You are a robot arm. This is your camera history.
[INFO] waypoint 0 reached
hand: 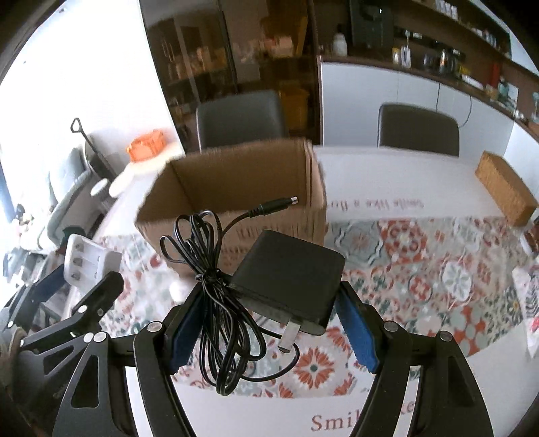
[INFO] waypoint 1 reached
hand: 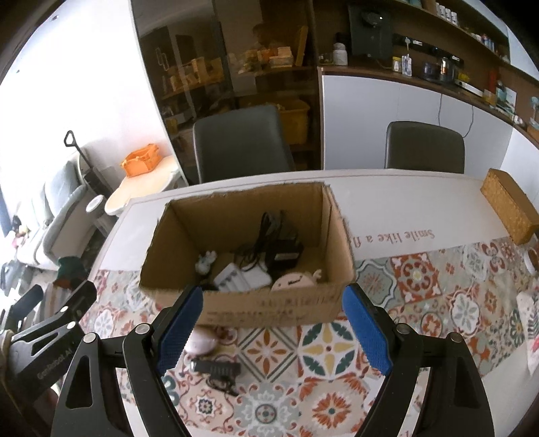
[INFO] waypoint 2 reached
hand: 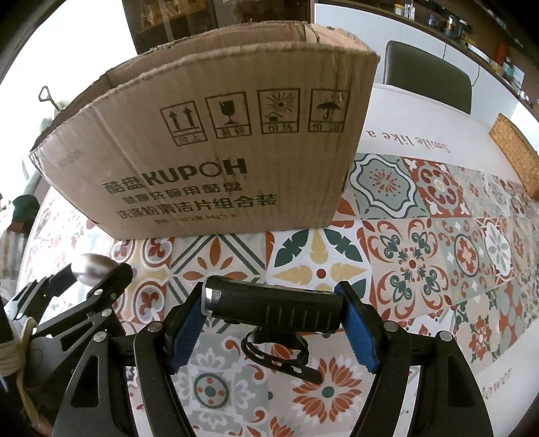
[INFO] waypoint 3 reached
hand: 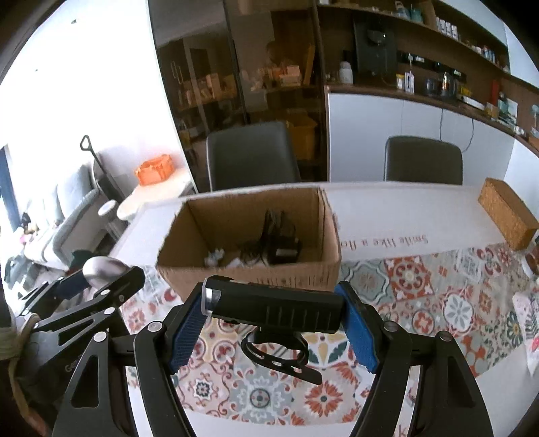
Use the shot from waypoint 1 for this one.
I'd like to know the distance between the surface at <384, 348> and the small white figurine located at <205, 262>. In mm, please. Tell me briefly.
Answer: About 339 mm apart.
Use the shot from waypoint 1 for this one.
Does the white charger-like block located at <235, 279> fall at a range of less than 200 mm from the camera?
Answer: no
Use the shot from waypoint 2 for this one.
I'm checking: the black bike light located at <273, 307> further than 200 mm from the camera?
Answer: no
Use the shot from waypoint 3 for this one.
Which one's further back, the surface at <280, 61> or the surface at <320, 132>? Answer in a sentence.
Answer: The surface at <320, 132>, it's more distant.
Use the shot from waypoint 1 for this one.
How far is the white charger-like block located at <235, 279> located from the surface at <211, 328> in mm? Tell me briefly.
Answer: Roughly 88 mm in a straight line.
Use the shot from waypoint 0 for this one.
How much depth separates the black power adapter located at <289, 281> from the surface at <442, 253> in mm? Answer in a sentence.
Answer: The surface at <442, 253> sits 195 mm further back.
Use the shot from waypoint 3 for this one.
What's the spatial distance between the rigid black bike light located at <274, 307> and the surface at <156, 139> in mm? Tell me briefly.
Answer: About 1775 mm, straight-line.
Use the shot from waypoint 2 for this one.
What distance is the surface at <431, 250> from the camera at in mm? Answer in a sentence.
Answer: Its depth is about 167 mm.
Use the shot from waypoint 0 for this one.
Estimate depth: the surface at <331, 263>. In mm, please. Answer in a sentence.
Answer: I'd say 103 mm.
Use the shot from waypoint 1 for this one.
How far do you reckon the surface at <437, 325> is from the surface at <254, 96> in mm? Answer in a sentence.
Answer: It comes to 1149 mm.
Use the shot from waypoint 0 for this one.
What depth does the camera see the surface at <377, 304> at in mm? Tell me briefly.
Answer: Around 267 mm.
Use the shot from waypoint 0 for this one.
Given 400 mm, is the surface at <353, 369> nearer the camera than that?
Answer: yes
